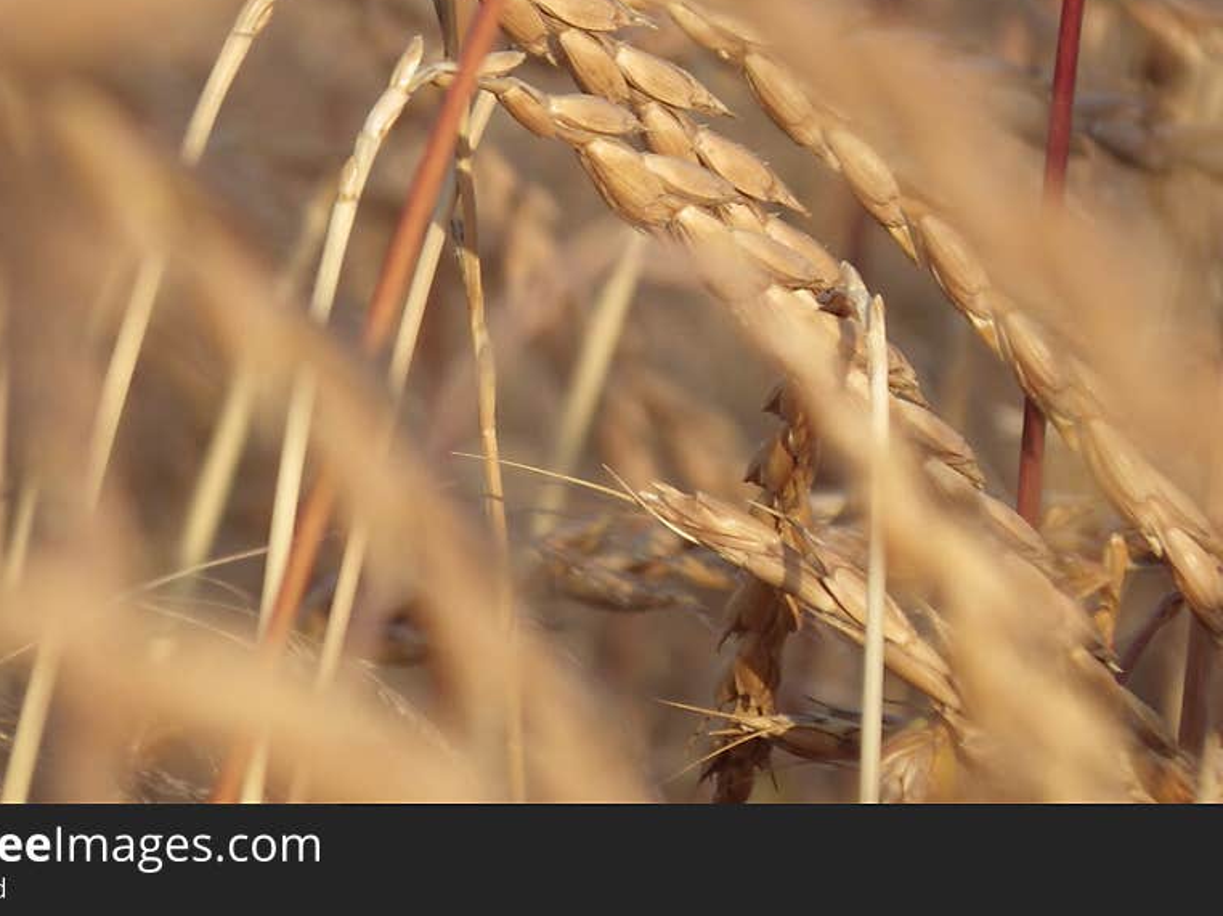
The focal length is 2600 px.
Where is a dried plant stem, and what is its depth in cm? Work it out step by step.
Pixel: (308, 398)
Edges: (257, 796), (418, 39)
Apparent size = √((418 - 257)² + (796 - 39)²) = 774 px
Actual size ≈ 7.1 cm
Depth = focal length · actual size / apparent size = 2600 · 7.1 / 774 = 23.9 cm
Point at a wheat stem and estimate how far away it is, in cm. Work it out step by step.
Pixel: (875, 563)
Edges: (870, 799), (880, 299)
Apparent size = √((880 - 870)² + (799 - 299)²) = 500 px
Actual size ≈ 4.4 cm
Depth = focal length · actual size / apparent size = 2600 · 4.4 / 500 = 22.9 cm
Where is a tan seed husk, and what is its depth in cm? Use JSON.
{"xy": [581, 5], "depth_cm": 23.0}
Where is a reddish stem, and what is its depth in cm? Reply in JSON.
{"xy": [1069, 79], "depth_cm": 27.4}
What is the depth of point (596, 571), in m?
0.306
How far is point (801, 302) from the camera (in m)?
0.235
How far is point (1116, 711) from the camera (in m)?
0.242
